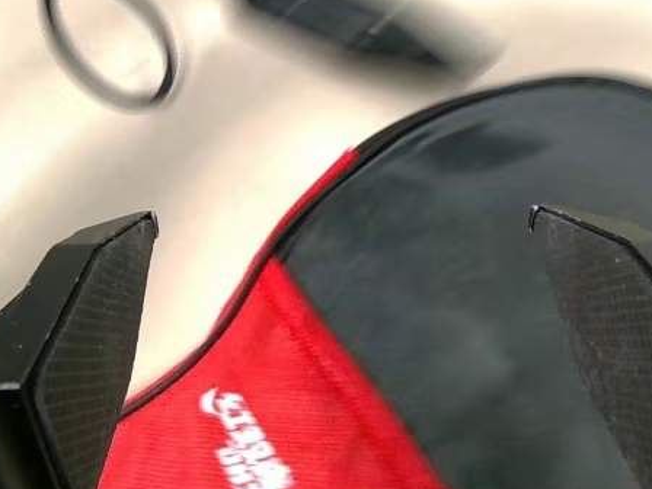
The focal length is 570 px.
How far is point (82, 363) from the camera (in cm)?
7.1
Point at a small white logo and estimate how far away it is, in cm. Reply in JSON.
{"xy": [258, 476], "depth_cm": 17.2}
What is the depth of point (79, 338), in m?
0.070
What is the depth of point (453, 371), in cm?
18.0
